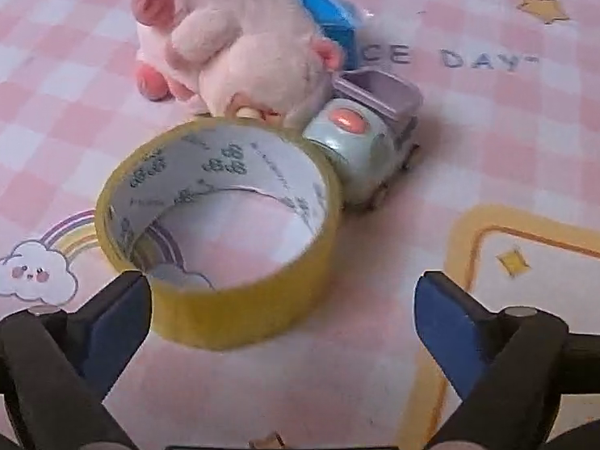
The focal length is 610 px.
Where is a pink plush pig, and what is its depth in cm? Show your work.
Position in the image: (220, 30)
Edges: (131, 4), (342, 63)
Size in pixels = √((342 − 131)² + (63 − 4)²) = 219 px
Actual size ≈ 9.9 cm
Distance = focal length × actual size / size in pixels = 610 × 9.9 / 219 = 27.6 cm
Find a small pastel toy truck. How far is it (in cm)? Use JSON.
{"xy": [371, 135], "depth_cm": 25.1}
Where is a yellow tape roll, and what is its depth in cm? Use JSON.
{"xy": [220, 229], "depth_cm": 26.5}
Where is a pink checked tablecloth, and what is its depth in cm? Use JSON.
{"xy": [3, 86], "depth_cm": 32.6}
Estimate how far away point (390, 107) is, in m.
0.257
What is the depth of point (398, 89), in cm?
27.2
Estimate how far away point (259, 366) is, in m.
0.221
